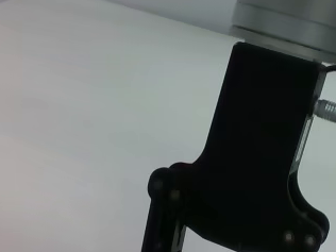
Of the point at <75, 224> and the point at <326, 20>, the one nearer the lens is the point at <326, 20>.
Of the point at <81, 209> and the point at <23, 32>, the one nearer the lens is the point at <81, 209>.
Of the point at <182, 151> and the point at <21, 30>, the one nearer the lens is the point at <182, 151>.
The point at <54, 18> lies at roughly 73 centimeters from the camera.
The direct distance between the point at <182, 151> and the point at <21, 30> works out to 27 centimeters.
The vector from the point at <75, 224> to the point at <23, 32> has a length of 33 centimeters.
